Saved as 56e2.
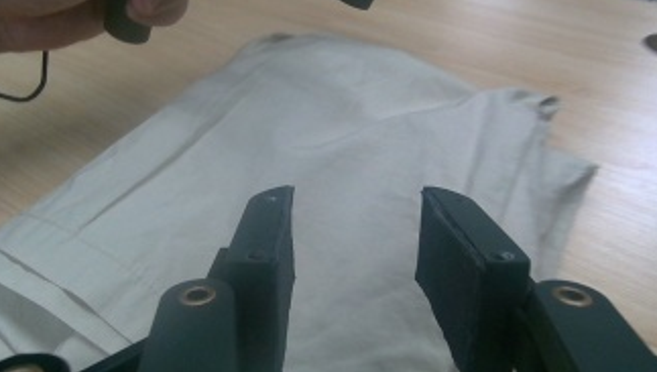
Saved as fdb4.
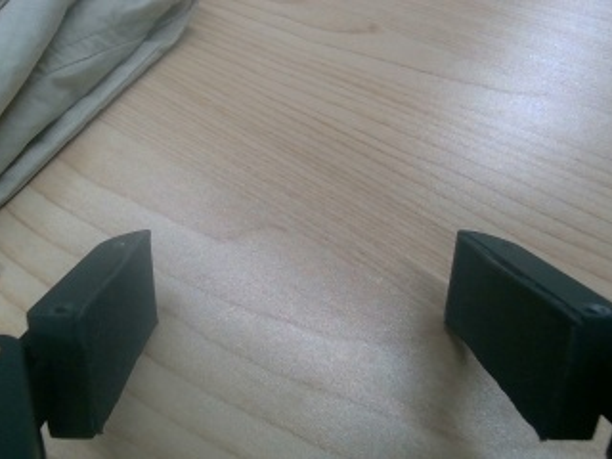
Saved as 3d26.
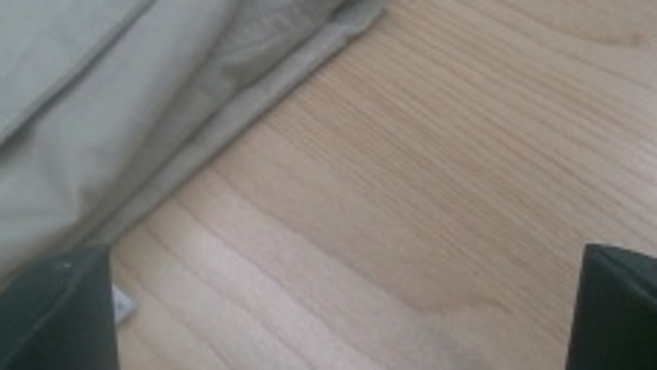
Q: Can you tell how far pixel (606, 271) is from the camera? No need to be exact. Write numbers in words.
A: Eight centimetres
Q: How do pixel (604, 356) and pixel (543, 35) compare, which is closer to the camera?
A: Pixel (604, 356)
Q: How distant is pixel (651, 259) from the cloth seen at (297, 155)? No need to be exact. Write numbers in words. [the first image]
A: Seventeen centimetres
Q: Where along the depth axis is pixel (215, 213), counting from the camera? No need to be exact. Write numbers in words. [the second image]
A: Twelve centimetres
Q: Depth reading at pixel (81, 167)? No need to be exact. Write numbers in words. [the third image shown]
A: Twelve centimetres
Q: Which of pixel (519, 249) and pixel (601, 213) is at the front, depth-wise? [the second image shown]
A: Pixel (519, 249)
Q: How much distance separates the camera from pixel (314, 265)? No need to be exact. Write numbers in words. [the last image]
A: Thirteen centimetres
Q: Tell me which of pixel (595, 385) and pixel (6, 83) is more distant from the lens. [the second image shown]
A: Pixel (6, 83)
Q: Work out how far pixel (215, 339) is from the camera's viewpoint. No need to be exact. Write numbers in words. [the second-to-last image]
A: Ten centimetres
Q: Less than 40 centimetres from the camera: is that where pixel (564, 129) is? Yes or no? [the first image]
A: Yes
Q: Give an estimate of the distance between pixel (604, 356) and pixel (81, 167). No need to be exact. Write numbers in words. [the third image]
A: Nine centimetres
